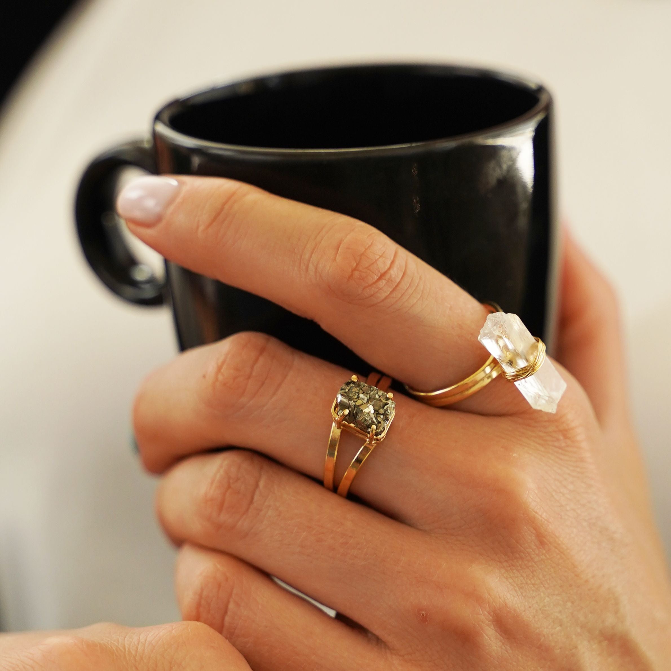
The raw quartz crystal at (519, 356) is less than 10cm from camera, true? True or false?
False.
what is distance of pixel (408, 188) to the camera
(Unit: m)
0.218m.
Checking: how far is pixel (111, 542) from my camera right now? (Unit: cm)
31.5cm.
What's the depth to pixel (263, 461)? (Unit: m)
0.241m.
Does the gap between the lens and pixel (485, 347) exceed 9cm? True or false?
True.
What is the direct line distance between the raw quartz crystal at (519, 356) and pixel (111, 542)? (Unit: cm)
14.5cm.
